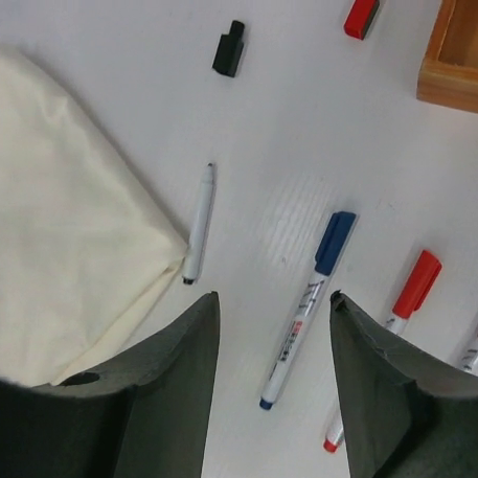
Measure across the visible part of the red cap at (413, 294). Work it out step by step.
Actual size ≈ 4.0 cm
Endpoints: (402, 317), (433, 255)
Size in pixels = √((433 − 402)² + (317 − 255)²) = 69 px
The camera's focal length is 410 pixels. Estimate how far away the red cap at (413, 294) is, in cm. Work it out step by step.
Distance from the camera = focal length × actual size / size in pixels = 410 × 4.0 / 69 = 23.8 cm
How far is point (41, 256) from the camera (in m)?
0.310
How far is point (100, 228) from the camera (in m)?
0.292
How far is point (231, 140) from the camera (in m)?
0.274
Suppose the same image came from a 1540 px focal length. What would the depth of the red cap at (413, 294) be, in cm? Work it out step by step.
Distance from the camera = focal length × actual size / size in pixels = 1540 × 4.0 / 69 = 89.3 cm
